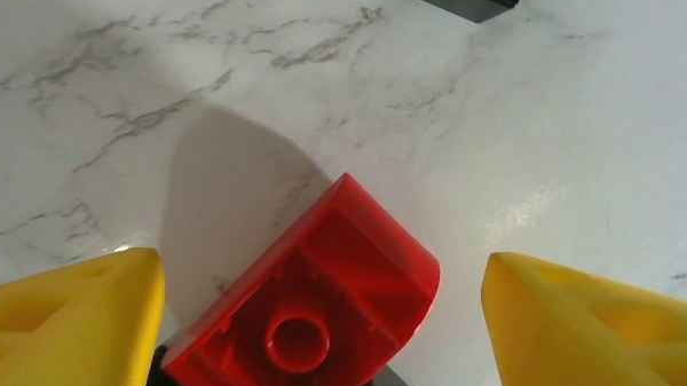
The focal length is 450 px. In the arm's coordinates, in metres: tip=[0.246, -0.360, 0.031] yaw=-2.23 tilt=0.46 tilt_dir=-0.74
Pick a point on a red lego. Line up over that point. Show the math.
Red lego: at (303, 330)
Going straight down, the gripper lands at: (323, 274)
Offset right in the image ≈ -0.004 m
Offset up in the image ≈ -0.012 m
Image right, in the arm's axes = (cos(yaw), sin(yaw)) = (cos(-2.23), sin(-2.23)) = (-0.612, -0.790)
Image up, in the arm's axes = (-sin(yaw), cos(yaw)) = (0.790, -0.612)
Move = offset right * image right + offset up * image up = -0.004 * (-0.612, -0.790) + (-0.012) * (0.790, -0.612) = (-0.007, 0.011) m
New position = tip + move = (0.246, -0.360) + (-0.007, 0.011) = (0.239, -0.349) m
Length of the move = sqrt((-0.007)^2 + 0.011^2) = 0.013 m
Already lined up (within 0.02 m)? 0.013 < 0.02, so yes
